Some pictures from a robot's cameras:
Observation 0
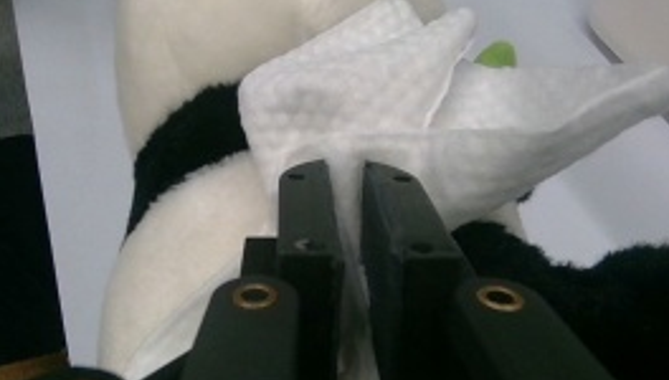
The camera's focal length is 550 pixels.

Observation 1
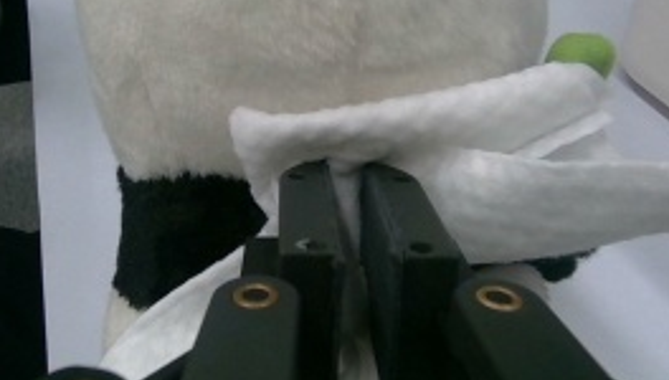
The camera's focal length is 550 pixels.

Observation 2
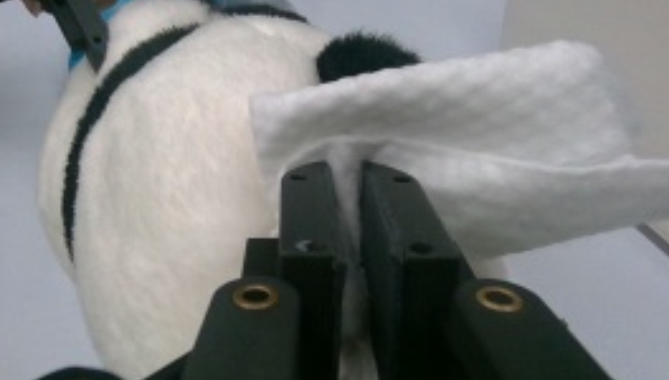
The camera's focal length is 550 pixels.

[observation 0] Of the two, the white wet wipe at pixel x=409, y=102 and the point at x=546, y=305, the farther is the white wet wipe at pixel x=409, y=102.
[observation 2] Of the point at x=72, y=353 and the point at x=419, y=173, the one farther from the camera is the point at x=72, y=353.
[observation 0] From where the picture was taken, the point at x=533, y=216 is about 282 mm away.
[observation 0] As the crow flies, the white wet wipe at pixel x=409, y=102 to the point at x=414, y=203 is 19 mm.
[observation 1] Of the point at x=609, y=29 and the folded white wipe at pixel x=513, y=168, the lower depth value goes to the folded white wipe at pixel x=513, y=168.
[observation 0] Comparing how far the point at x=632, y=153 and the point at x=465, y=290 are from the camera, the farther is the point at x=632, y=153.
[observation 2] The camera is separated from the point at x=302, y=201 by 88 mm.
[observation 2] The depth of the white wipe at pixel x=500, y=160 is 105 mm.
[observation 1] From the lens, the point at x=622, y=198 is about 97 mm away.
